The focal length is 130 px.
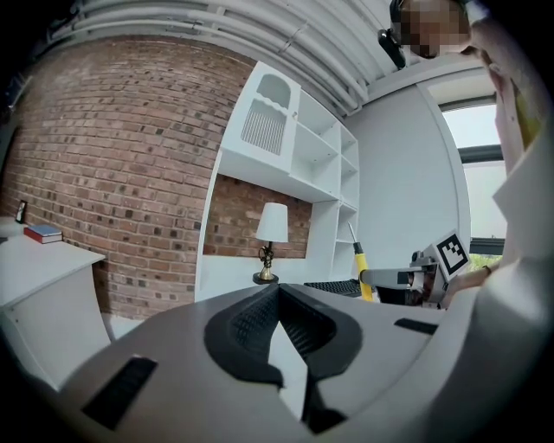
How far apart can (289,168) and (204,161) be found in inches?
18.95

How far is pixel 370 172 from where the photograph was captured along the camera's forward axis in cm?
108.2

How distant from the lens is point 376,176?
103.4 cm

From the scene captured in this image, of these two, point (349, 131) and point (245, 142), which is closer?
point (245, 142)

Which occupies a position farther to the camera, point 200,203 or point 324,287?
point 200,203

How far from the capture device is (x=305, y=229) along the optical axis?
3.376ft

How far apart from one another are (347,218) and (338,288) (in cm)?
60.6

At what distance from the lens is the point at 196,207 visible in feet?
2.087

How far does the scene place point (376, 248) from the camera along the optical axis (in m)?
0.960

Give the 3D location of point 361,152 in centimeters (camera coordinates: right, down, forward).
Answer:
(91.9, -74.6, 117.9)

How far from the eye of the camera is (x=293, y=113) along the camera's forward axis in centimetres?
55.5

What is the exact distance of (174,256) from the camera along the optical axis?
1.884ft

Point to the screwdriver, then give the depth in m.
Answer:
(361, 267), 0.206 m

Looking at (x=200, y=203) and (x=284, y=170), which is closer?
(x=284, y=170)

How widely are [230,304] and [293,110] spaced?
2.625 ft

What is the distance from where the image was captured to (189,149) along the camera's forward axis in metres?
0.592

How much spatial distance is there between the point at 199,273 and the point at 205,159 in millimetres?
603

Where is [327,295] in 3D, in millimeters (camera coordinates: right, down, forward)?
(37, 54, 84)
